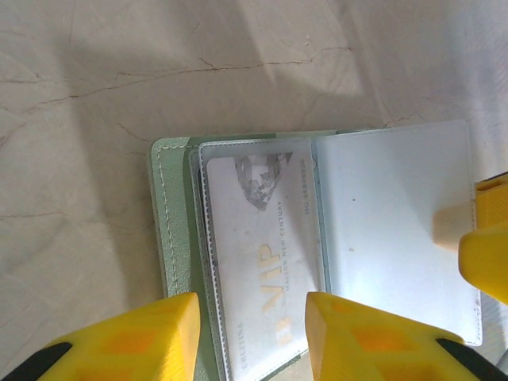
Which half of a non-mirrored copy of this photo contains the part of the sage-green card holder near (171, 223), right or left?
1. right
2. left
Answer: 2
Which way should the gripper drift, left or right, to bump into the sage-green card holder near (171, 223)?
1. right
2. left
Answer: 2
